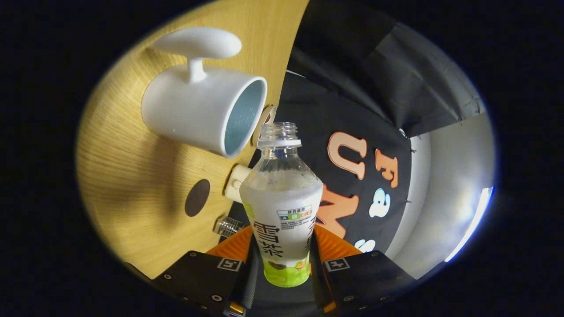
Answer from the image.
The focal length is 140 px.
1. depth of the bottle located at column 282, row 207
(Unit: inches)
approx. 3.2 in
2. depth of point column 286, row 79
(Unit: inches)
approx. 33.5 in
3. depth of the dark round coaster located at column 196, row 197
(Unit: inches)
approx. 9.1 in
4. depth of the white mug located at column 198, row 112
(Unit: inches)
approx. 2.5 in
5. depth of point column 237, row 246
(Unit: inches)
approx. 3.6 in
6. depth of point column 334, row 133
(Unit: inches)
approx. 32.5 in
